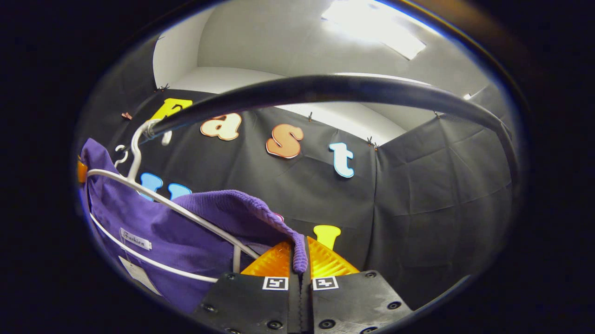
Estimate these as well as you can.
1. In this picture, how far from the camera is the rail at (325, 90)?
Approximately 5.6 centimeters
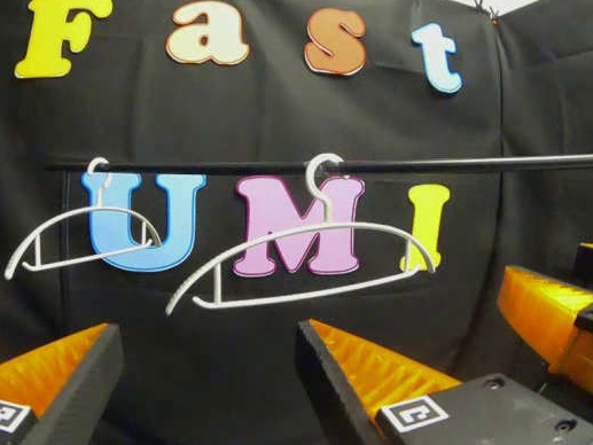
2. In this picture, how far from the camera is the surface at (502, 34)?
Approximately 116.4 centimeters
